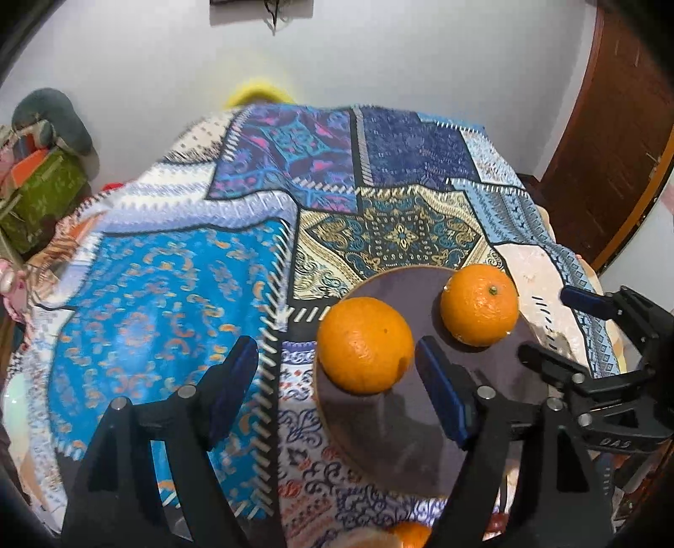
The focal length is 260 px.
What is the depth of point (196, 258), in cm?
21.9
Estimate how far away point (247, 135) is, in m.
0.311
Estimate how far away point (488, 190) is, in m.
0.361
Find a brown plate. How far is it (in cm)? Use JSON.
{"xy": [389, 434], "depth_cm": 14.4}
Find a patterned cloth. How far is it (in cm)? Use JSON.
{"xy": [270, 210], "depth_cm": 25.1}
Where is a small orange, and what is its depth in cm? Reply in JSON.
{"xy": [366, 343], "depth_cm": 14.3}
